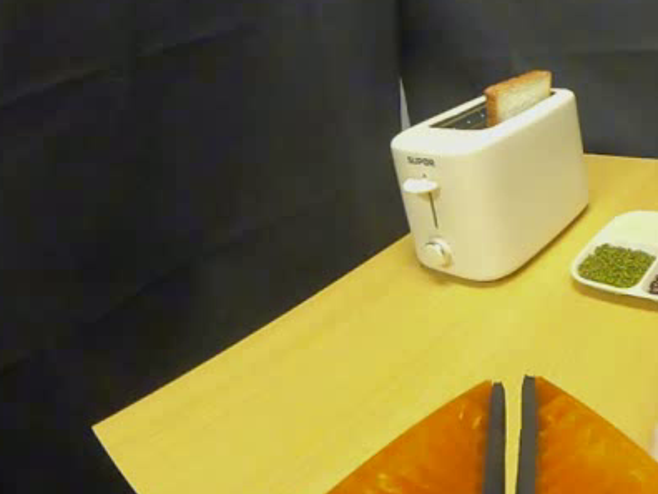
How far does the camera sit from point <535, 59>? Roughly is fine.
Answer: around 0.75 metres
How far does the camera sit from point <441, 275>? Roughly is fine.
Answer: around 0.55 metres
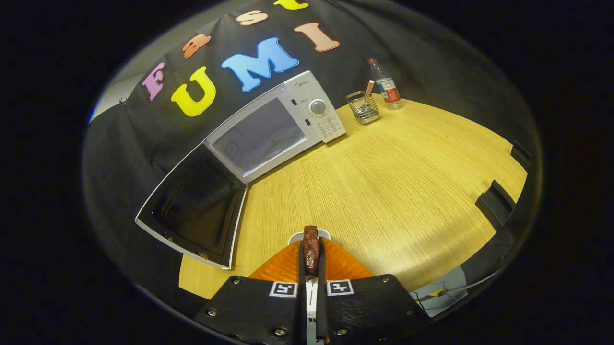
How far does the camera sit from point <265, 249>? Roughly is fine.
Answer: around 0.28 metres
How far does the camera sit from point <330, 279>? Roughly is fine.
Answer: around 0.08 metres
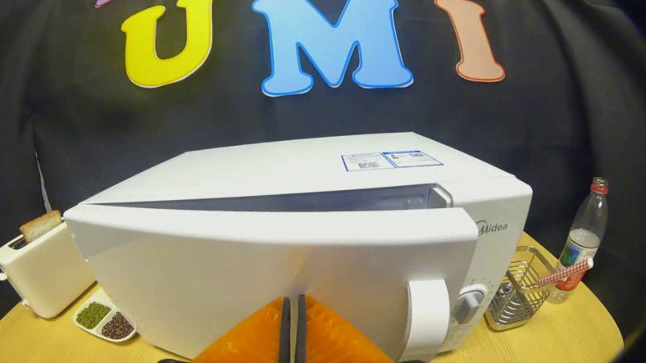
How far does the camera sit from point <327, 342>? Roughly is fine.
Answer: around 0.09 metres
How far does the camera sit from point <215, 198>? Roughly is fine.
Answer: around 0.16 metres
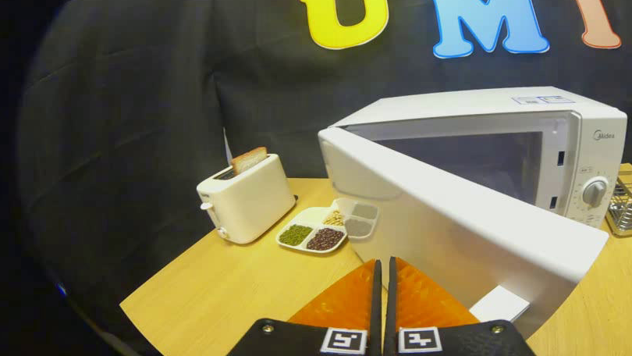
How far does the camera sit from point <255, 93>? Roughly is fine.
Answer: around 0.85 metres
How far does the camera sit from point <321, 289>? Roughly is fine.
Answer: around 0.36 metres
